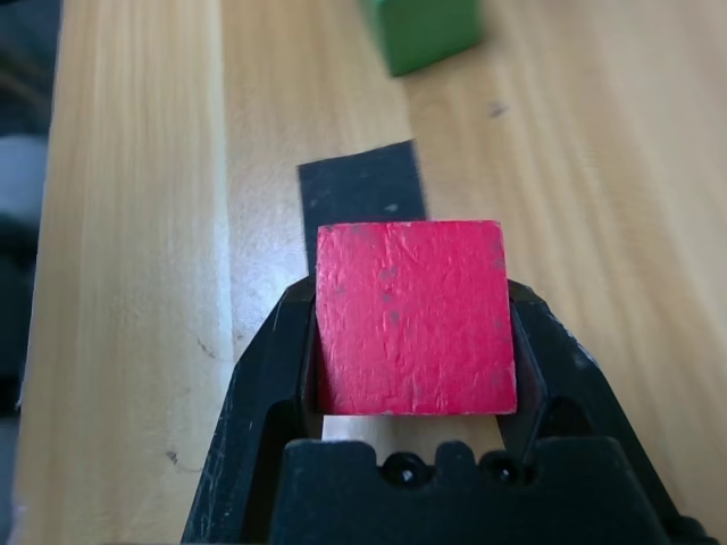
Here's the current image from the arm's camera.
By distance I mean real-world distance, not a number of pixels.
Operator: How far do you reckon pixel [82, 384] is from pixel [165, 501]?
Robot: Approx. 2.2 inches
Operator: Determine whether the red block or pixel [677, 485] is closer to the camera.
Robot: The red block
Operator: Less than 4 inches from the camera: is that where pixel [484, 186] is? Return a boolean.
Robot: False
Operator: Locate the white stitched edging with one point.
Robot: I'd need a view that shows the white stitched edging, and this one doesn't.
